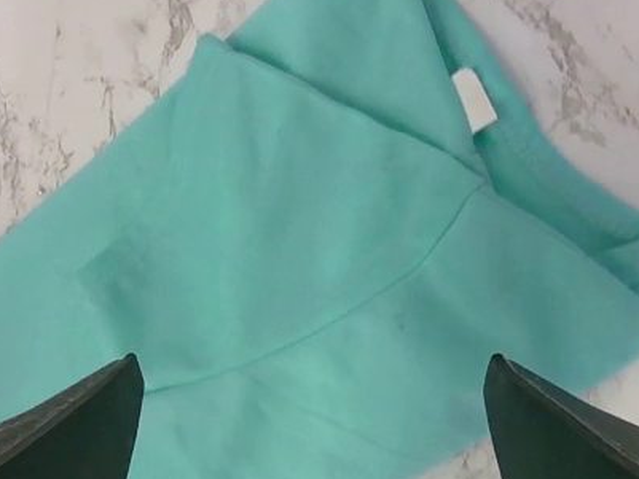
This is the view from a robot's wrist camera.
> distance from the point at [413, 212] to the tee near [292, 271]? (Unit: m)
0.059m
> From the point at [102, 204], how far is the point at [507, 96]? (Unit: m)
0.195m
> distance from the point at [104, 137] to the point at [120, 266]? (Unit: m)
0.066m
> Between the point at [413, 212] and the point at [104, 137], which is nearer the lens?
the point at [413, 212]
